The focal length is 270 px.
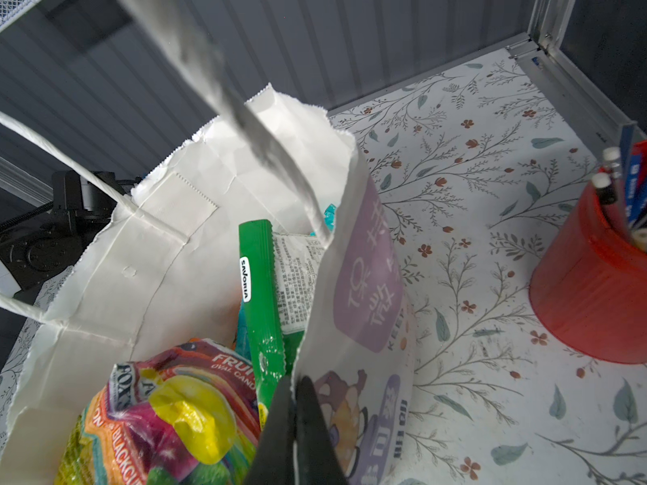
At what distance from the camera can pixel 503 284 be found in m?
0.326

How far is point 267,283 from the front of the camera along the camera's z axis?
142mm

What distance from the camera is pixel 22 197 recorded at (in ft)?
2.115

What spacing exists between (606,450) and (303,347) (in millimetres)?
308

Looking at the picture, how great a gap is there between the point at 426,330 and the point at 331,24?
479 millimetres

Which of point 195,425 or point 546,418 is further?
point 546,418

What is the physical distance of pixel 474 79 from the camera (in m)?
0.476

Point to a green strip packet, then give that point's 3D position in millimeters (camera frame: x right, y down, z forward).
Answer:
(262, 302), at (-33, 29, 139)

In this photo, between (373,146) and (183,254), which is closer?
(183,254)

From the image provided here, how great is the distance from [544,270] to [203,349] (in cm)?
30.3

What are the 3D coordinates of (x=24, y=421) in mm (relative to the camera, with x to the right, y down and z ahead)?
(-176, 99, 143)

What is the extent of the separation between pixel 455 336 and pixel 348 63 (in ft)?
1.560

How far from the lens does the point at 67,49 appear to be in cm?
43.7

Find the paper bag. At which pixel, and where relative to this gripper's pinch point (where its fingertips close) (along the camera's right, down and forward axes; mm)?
(174, 235), offset (-106, -54, 106)

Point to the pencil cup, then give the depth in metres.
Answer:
(602, 302), 0.214 metres

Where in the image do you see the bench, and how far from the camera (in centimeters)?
[468,294], 33.1 centimeters

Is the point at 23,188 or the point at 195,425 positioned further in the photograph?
the point at 23,188

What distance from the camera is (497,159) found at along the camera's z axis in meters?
0.397

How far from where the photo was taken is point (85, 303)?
0.559 feet

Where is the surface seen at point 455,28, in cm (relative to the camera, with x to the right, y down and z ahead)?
(22.8, -35.3, 49.6)

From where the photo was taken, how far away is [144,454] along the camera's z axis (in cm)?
11.7
